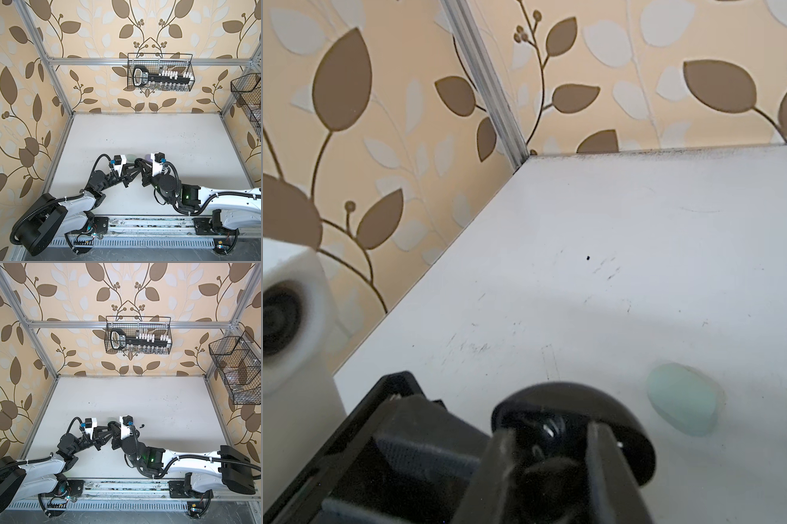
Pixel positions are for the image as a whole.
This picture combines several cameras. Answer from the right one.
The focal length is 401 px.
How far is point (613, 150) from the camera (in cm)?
76.8
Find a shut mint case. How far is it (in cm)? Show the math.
Location: (683, 399)
Endpoints: (670, 425), (695, 370)
Span in pixels = sqrt((695 - 670)**2 + (425 - 370)**2) = 60 px
Real span ~ 4.7 cm
Depth = focal length * real span / span in pixels = 401 * 4.7 / 60 = 31.4 cm
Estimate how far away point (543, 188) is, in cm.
72.6
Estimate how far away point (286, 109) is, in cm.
54.4
